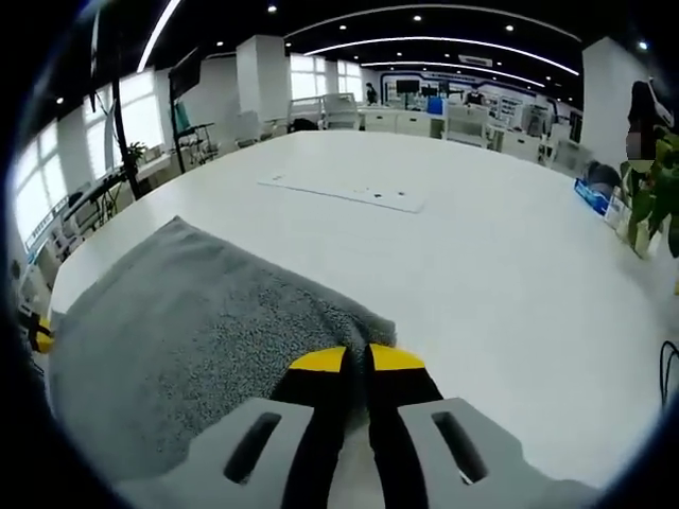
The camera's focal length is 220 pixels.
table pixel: [499, 276]
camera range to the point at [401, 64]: 465cm.
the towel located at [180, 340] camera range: 11cm.
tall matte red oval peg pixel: Can't see any tall matte red oval peg.
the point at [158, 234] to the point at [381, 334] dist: 32cm.
